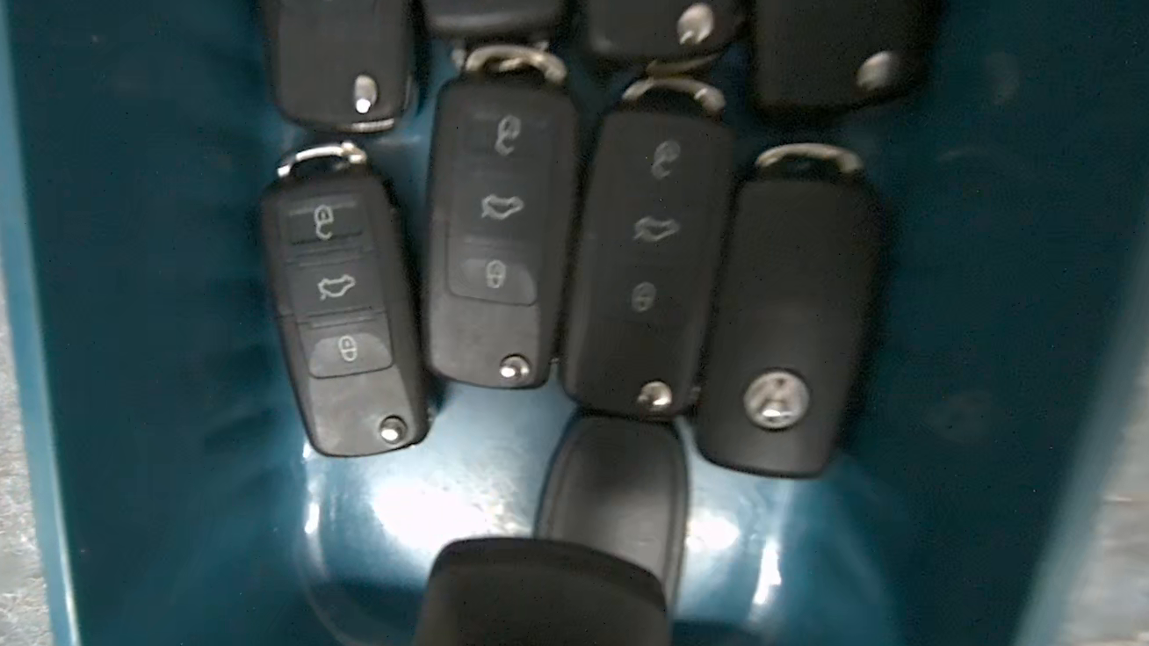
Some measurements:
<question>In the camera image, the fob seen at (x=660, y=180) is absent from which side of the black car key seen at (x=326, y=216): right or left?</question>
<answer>left</answer>
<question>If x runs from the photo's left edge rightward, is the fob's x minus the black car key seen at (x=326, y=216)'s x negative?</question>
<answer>no</answer>
